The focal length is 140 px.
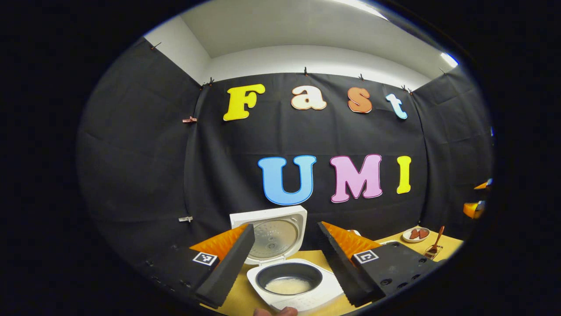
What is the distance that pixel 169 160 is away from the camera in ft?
2.132

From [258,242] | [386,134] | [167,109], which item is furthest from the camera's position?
[386,134]

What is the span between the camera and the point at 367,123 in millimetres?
795

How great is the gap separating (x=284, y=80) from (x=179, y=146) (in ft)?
2.997

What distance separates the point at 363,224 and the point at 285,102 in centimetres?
102.7

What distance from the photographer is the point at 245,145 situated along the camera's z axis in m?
0.835

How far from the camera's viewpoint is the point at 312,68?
900mm

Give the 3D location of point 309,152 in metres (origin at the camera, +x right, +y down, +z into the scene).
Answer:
(0.166, -0.050, 0.806)

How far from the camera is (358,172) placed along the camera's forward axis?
2.461 feet

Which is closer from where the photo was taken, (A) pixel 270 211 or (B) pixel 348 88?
(A) pixel 270 211

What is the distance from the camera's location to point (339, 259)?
0.068 meters

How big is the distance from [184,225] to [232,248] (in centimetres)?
90.3

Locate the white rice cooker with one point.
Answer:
(289,281)

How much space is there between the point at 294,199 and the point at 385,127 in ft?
2.796

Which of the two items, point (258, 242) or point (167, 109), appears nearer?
point (258, 242)

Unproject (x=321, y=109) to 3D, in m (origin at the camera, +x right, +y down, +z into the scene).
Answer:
(0.269, -0.384, 0.842)

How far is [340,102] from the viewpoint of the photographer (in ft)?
2.728

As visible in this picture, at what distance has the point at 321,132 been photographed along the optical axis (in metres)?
0.818
